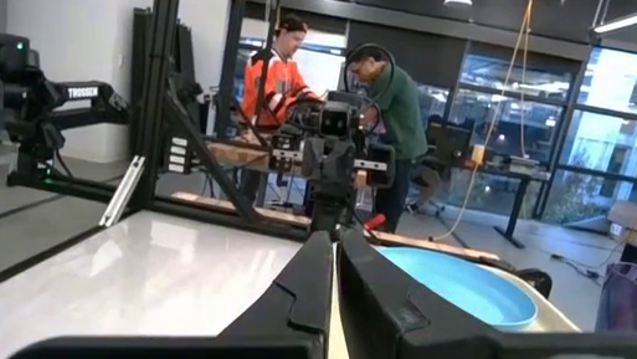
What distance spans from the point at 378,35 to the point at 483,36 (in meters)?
1.165

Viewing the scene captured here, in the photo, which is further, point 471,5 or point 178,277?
point 471,5

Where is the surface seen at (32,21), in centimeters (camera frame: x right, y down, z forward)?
(-271.2, -149.6, 371.6)

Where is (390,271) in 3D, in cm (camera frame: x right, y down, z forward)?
(1.4, 1.8, 8.0)

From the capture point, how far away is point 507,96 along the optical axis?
15.197ft

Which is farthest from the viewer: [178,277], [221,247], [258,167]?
[258,167]

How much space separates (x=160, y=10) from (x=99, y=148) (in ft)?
12.036

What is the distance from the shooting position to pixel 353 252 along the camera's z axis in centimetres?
9.1

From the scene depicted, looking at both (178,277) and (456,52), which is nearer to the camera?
(178,277)

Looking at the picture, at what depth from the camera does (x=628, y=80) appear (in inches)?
180.53

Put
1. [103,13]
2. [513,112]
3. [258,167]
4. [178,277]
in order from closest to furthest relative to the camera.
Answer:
[178,277]
[258,167]
[103,13]
[513,112]

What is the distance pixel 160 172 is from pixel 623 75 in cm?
539.6

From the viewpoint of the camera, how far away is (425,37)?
4.570 meters

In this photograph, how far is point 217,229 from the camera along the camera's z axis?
76.8cm

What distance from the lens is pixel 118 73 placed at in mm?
3822

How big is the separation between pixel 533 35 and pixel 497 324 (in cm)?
483.2

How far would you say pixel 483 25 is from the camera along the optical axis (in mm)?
4539

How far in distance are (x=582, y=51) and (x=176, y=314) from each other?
5.344m

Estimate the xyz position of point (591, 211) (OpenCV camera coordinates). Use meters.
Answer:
(3.190, 0.379, 4.804)

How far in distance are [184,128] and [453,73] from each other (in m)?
4.361

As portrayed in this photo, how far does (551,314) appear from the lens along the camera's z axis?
24.59 inches

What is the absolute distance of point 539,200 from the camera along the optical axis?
4.793m

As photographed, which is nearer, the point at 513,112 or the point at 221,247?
the point at 221,247
